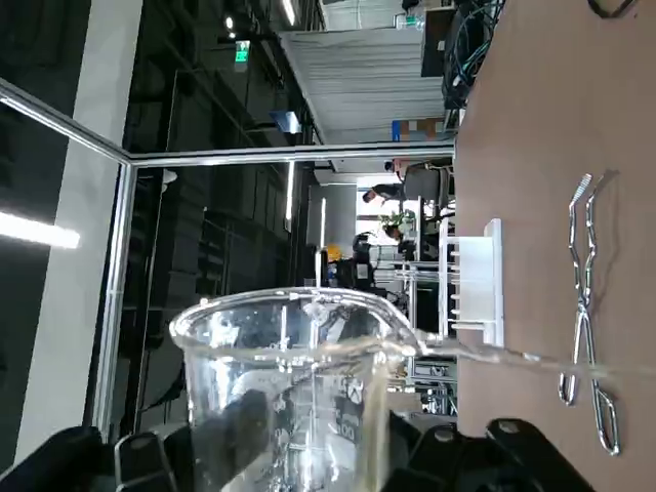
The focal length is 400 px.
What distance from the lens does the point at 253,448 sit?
3.63 inches

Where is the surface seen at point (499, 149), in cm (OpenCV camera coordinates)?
(29.8, -17.2, 69.1)

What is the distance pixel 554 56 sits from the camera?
45.4cm

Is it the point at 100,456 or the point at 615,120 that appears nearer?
the point at 100,456

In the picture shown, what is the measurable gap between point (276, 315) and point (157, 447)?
0.053 m

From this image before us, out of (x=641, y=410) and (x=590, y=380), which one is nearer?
(x=641, y=410)

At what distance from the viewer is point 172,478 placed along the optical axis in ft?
0.259

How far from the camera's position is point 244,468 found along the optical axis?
0.092 m

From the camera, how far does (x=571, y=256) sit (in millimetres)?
402

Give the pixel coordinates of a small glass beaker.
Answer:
(288, 379)

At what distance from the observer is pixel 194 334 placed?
11.7 cm

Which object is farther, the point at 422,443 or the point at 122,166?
the point at 122,166

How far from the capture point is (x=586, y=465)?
0.363 meters

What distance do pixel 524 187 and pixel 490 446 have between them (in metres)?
0.534

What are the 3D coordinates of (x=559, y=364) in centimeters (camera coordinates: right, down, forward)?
(24.8, 12.6, 42.6)

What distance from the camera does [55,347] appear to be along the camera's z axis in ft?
8.006

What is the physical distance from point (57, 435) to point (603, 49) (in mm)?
451

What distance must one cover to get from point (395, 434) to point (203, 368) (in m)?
0.053
